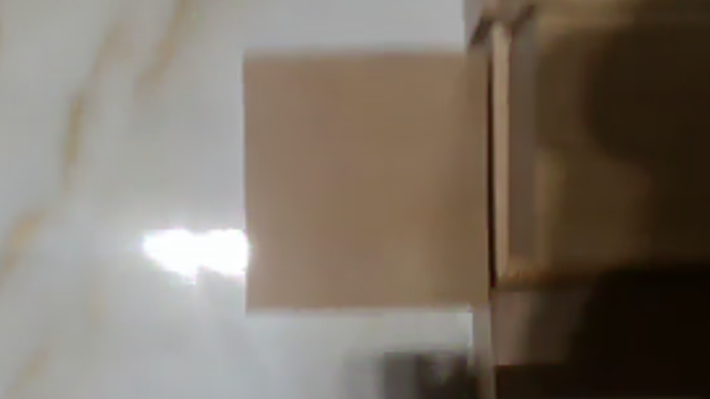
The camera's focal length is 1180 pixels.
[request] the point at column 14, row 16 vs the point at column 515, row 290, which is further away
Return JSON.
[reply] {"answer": "point at column 14, row 16"}
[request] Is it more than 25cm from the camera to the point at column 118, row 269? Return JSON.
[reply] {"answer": true}
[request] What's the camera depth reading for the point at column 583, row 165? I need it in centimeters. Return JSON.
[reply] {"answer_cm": 23.1}
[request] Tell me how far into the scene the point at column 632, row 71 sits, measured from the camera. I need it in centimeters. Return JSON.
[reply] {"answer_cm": 23.1}
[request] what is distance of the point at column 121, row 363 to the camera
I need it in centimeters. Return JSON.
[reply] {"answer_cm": 33.5}
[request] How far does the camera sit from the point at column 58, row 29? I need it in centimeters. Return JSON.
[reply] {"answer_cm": 33.6}
